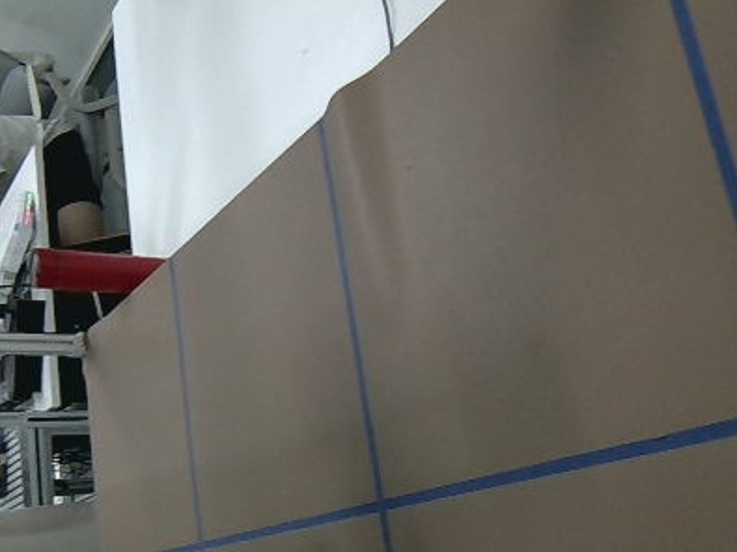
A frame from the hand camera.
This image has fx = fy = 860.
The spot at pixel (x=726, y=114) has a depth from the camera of 53 centimeters.
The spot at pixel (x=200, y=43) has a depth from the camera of 141 centimeters.
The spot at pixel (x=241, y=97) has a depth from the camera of 128 centimeters.
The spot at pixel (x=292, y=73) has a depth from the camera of 117 centimeters.
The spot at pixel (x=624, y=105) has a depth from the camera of 60 centimeters.
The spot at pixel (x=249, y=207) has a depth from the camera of 102 centimeters.
